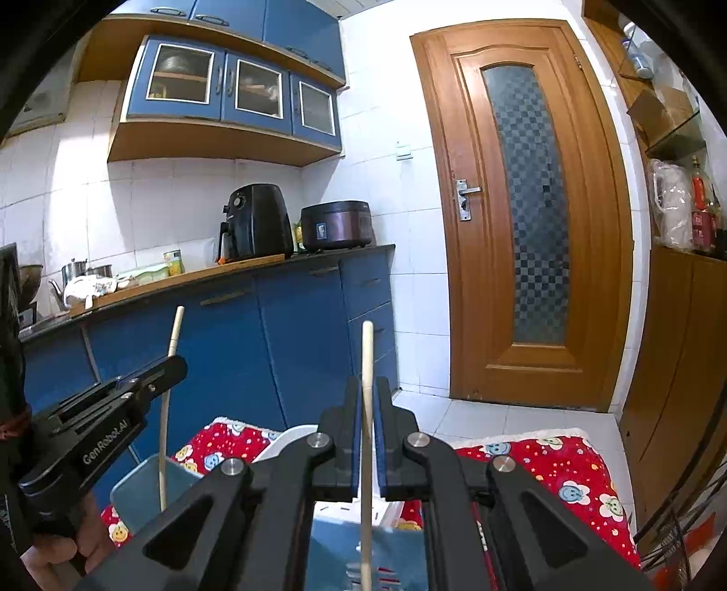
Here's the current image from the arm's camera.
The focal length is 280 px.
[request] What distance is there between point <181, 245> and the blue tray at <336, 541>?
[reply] ~117.0 centimeters
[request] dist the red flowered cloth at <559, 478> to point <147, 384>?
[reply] ~37.5 centimeters
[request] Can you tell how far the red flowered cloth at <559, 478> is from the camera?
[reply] ~21.0 centimeters
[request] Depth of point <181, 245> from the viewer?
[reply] ~93.2 centimeters
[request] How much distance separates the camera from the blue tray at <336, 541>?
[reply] ~10.9 centimeters
